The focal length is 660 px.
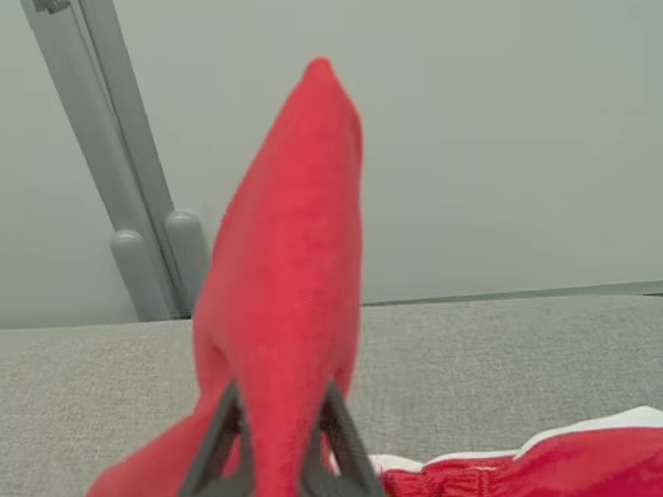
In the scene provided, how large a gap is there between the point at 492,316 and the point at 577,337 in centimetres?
4.6

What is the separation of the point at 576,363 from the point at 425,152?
34.5 cm

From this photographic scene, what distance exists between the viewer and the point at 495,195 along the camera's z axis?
0.705 meters

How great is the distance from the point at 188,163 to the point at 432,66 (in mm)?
242

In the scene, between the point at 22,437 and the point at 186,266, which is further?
the point at 186,266

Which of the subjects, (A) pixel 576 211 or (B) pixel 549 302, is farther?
(A) pixel 576 211

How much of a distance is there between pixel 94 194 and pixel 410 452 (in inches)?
18.47

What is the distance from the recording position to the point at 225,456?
3.28 inches

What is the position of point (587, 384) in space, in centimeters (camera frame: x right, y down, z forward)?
(13.0, 7.0, 34.8)

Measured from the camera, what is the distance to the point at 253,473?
76 mm

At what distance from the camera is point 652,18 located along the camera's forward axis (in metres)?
0.598

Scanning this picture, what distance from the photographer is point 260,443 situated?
79 mm

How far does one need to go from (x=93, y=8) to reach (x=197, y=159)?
0.163 metres

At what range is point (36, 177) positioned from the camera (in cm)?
64.3

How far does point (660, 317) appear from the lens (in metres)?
0.394

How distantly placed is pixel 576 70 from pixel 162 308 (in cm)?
47.8

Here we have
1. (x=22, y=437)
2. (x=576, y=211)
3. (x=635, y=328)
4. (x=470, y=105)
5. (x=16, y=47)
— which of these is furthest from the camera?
(x=576, y=211)

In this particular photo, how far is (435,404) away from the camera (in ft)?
1.112

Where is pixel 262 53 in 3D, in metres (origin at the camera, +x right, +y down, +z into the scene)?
(-0.060, -0.168, 0.597)

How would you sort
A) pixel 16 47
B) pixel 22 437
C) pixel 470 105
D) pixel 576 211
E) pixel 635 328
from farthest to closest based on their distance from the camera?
pixel 576 211 → pixel 470 105 → pixel 16 47 → pixel 635 328 → pixel 22 437

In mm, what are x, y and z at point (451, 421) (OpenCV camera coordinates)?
(60, 86, 329)

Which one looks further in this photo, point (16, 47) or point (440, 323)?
point (16, 47)

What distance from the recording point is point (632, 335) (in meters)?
0.381
